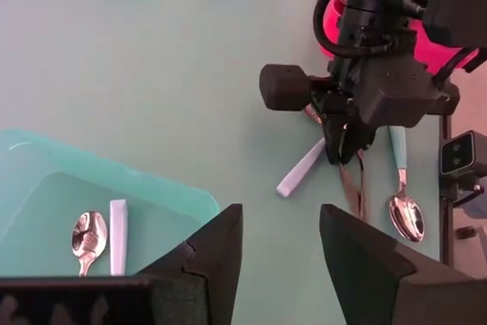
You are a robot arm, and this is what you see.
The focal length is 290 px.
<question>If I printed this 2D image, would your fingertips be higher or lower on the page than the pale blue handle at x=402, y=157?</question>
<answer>Lower</answer>
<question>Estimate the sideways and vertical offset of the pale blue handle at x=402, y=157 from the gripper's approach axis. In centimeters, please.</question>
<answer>Right by 16.0 cm, down by 5.2 cm</answer>
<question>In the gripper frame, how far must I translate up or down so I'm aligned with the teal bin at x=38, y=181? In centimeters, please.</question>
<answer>Down by 5.2 cm</answer>
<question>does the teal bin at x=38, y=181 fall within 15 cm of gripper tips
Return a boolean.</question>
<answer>False</answer>
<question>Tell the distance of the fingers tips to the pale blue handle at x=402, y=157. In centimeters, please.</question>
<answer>28.2 cm</answer>
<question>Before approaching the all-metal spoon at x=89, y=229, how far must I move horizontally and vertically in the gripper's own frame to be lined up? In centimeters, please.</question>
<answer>Left by 15.9 cm, down by 8.6 cm</answer>
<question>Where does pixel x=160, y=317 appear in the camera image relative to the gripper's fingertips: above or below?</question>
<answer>Below</answer>
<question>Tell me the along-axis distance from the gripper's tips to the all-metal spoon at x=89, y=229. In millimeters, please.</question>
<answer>126 mm</answer>
